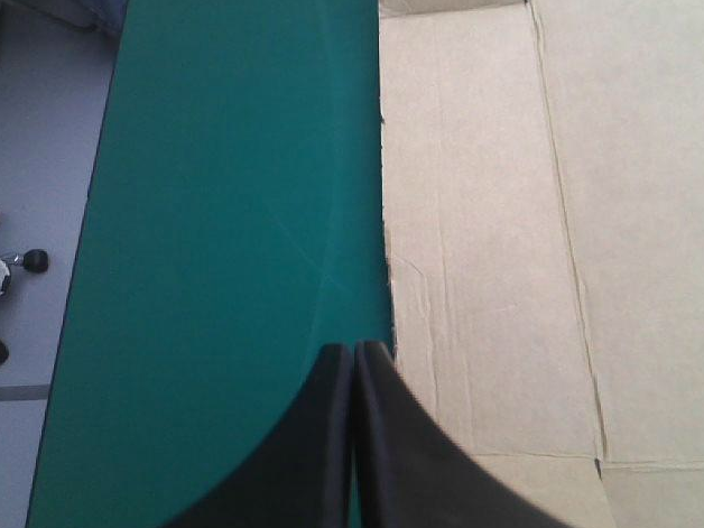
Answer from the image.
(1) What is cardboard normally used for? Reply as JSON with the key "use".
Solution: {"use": "packaging and making boxes"}
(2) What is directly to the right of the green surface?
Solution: A flat piece of brown cardboard is directly to the right of it.
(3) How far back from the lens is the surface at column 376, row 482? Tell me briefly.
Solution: It's roughly 71 millimeters from the lens.
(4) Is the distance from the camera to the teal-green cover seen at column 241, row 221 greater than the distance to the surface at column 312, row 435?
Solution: Yes
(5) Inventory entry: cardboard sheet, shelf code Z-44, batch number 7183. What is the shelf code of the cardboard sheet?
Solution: The cardboard sheet's shelf code is Z-44.
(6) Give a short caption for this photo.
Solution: Gripper above a green surface and cardboard
